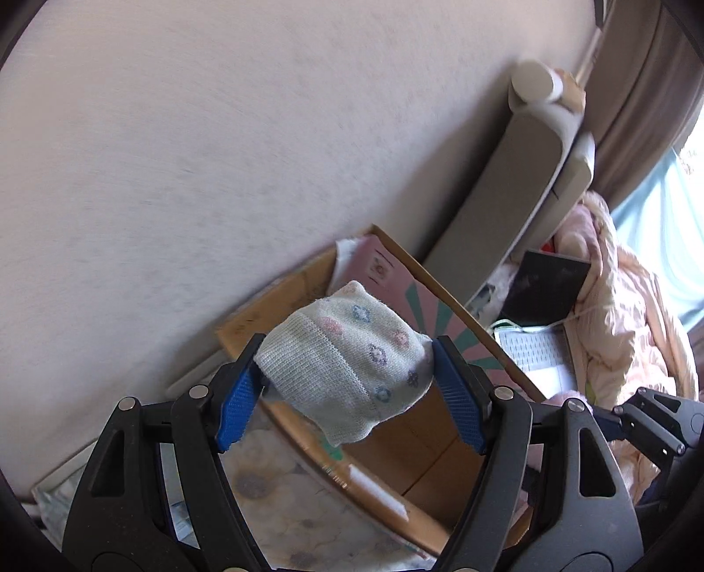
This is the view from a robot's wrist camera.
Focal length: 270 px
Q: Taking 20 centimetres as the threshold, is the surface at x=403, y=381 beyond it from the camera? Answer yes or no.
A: no
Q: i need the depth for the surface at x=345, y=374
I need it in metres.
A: 0.093 metres
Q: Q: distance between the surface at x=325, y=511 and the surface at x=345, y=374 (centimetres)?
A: 22.6 centimetres
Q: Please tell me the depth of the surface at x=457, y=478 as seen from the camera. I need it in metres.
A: 0.223 metres
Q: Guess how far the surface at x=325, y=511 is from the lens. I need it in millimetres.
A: 201 millimetres
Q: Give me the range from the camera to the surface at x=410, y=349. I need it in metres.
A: 0.103 metres
